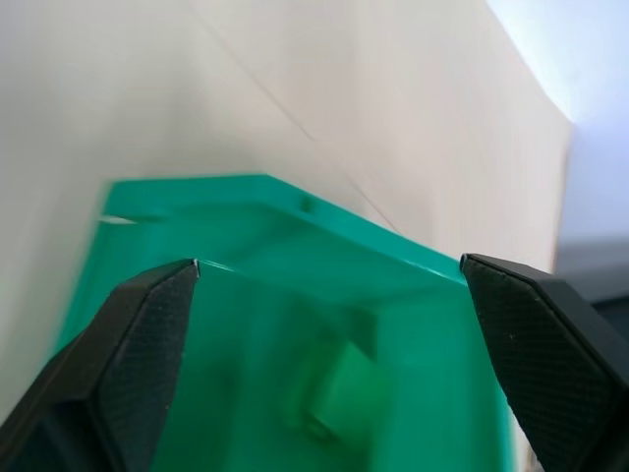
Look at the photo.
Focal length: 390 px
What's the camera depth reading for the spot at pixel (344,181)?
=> 27.4 cm.
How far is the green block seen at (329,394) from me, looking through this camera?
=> 19.4 cm.
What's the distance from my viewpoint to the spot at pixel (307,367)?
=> 20.2 cm.
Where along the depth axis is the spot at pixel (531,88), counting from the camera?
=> 52.1 cm.
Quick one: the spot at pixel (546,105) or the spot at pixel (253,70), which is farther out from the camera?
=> The spot at pixel (546,105).
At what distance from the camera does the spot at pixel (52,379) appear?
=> 5.7 cm.
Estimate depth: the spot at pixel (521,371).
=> 7.5 cm.
